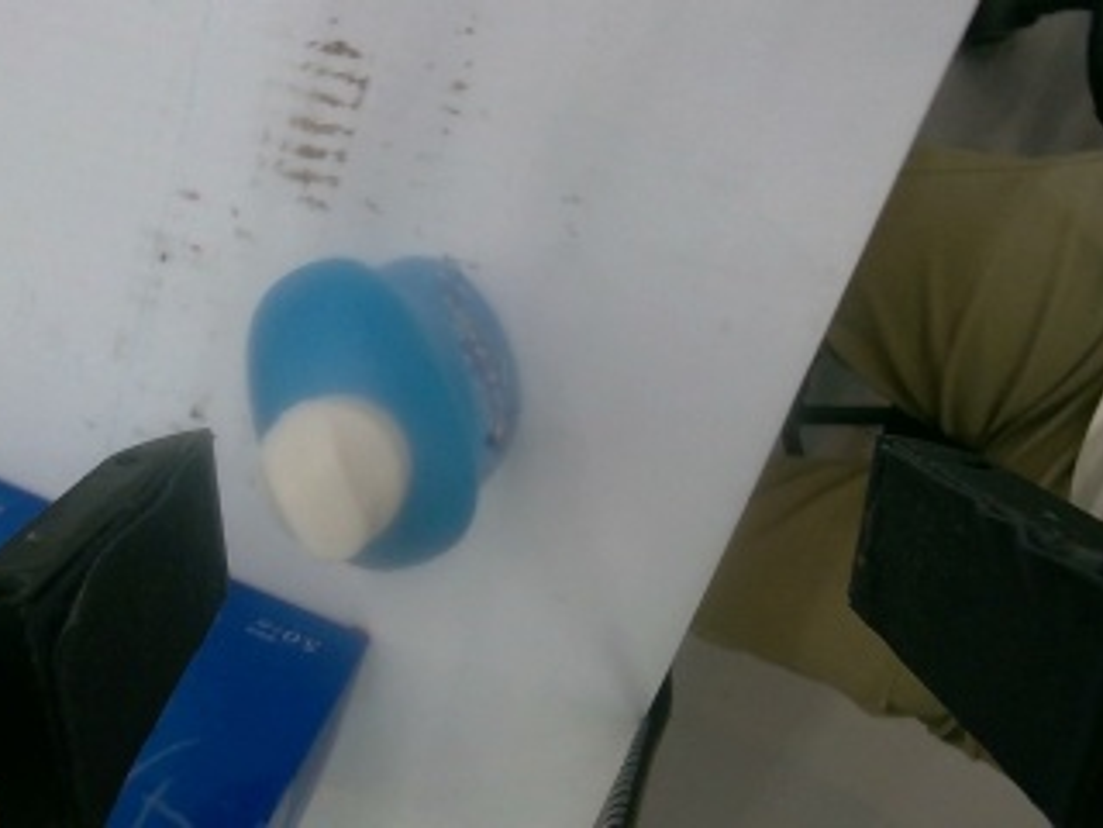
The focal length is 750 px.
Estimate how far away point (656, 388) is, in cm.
33.6
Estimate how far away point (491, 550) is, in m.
0.36
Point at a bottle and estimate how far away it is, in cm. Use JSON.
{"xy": [384, 374], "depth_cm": 17.7}
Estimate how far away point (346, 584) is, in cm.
37.4
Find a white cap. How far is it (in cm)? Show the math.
Pixel: (336, 457)
Edge pixels: (307, 404), (373, 537)
Apparent size = √((373 − 307)² + (537 − 404)²) = 148 px
True size ≈ 3.2 cm
Distance = focal length × true size / apparent size = 750 × 3.2 / 148 = 16.2 cm
